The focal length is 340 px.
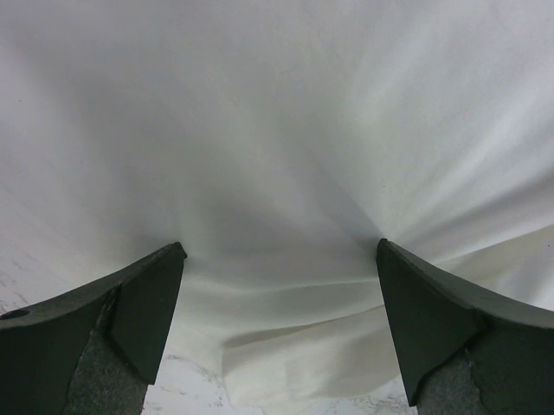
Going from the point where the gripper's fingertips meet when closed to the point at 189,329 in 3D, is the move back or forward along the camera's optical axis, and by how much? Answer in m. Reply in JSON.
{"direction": "forward", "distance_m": 0.029}

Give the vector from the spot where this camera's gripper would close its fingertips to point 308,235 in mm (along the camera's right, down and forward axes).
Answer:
(13, -7, 1)

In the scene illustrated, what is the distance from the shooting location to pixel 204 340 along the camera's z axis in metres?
0.18

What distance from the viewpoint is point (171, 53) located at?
115mm

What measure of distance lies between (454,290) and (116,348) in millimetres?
92

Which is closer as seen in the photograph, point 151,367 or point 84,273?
point 151,367

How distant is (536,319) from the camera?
65mm

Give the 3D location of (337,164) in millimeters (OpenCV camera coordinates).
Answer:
(22, -17, 134)

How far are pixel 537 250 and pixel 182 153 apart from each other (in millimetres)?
163

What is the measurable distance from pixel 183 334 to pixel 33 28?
14.7 centimetres

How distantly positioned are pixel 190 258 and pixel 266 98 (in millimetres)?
80

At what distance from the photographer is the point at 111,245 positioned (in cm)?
15.2

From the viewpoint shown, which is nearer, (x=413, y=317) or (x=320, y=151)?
(x=413, y=317)

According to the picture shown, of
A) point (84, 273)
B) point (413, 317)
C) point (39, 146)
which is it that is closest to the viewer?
point (413, 317)

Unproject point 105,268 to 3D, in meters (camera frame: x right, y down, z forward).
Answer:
(-0.083, 0.028, 0.159)

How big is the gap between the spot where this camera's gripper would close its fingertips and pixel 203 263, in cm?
3.6

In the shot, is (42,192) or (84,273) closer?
(42,192)

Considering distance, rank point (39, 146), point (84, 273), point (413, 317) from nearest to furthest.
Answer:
point (413, 317) → point (39, 146) → point (84, 273)

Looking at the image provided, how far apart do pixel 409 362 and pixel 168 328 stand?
0.09 m

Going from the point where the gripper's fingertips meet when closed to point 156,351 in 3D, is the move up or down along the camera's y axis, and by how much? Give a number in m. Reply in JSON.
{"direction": "down", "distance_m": 0.032}

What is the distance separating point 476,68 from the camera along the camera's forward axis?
0.12 m

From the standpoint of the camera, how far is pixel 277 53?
0.12m

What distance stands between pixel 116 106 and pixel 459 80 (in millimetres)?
124

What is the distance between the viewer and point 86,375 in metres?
0.08

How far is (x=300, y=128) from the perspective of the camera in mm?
127

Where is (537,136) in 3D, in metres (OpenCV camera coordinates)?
(0.097, -0.028, 0.128)

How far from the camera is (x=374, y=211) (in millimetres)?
144
